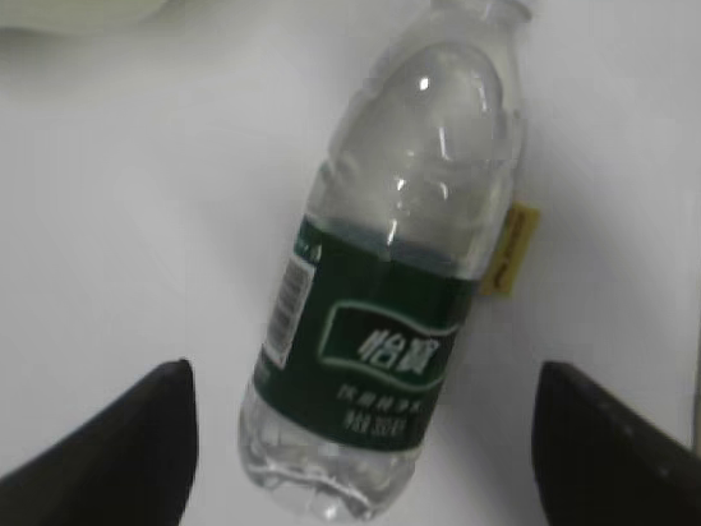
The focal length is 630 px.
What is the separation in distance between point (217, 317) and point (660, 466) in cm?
18.0

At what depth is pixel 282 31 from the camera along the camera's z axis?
220mm

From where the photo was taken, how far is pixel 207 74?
22.4cm

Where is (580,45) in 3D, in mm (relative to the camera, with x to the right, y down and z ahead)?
(78, -74, 213)

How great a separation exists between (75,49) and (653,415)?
0.247m

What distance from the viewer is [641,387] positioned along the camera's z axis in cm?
23.0

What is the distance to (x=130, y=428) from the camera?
9.2cm

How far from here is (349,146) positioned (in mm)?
184

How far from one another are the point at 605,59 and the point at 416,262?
0.105 meters

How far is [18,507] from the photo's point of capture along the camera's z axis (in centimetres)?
7.3

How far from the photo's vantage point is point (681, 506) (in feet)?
0.242

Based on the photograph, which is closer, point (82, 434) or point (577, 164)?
point (82, 434)

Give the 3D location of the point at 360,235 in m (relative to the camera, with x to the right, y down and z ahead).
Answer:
(0.003, -0.008, 0.175)

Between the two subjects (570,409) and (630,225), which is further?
(630,225)

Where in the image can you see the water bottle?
[393,301]

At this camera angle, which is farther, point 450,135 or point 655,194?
point 655,194

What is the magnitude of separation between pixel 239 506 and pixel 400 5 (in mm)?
196

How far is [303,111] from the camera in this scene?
0.223 metres
